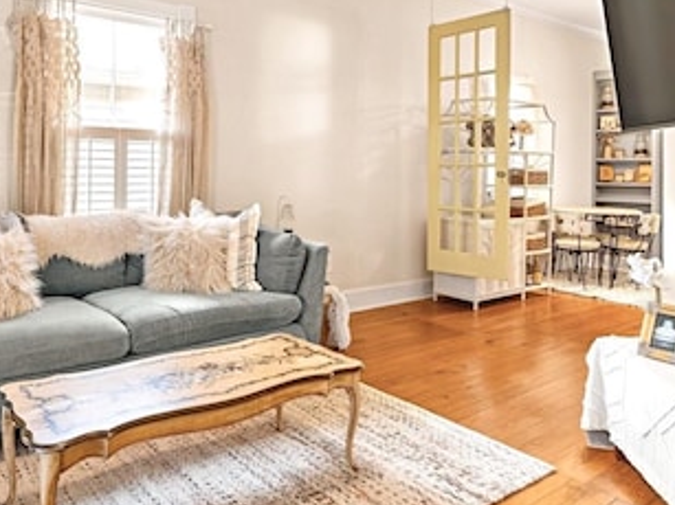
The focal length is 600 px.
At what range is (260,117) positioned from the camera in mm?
4111

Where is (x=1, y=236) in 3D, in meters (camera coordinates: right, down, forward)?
(-1.48, -0.08, 2.55)

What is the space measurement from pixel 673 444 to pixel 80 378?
199 centimetres

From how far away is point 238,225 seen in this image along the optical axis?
3.28 metres

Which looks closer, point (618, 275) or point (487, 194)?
point (487, 194)

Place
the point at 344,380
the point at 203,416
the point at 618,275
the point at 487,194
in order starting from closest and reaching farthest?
the point at 203,416 < the point at 344,380 < the point at 487,194 < the point at 618,275

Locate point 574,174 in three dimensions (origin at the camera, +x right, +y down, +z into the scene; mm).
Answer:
(2823, -982, 7368)

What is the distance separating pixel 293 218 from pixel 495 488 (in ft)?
8.21

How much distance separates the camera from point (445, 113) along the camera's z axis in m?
5.14

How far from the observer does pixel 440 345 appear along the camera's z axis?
13.3ft

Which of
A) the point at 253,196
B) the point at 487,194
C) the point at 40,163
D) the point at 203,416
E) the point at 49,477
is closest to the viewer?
the point at 49,477

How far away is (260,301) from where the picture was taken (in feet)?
10.1

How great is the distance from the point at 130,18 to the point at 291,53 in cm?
124

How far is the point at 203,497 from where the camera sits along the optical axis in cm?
215

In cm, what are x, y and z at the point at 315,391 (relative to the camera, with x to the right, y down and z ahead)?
(-9, 48, 220)

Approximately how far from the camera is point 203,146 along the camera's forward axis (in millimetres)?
3722

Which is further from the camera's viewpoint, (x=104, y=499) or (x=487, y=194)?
(x=487, y=194)

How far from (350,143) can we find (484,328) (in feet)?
5.63

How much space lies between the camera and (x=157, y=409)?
1.83 metres

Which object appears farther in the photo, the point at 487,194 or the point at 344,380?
the point at 487,194

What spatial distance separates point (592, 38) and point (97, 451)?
7.40m

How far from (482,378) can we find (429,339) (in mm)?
740

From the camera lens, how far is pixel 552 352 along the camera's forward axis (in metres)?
4.02
